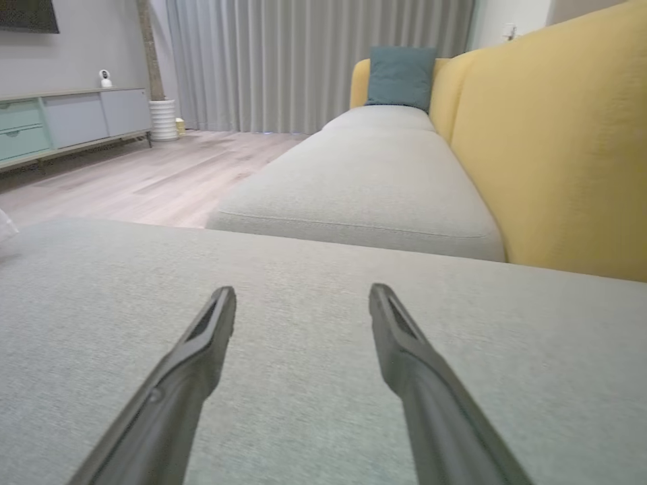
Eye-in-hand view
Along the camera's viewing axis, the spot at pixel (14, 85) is 204 cm out.
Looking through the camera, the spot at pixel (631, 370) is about 23 cm away.
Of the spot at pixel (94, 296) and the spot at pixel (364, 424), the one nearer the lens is the spot at pixel (364, 424).
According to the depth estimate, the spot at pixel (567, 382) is 22 cm from the camera.
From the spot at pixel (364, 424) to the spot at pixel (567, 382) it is 14 cm.
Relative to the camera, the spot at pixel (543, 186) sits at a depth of 52 cm.
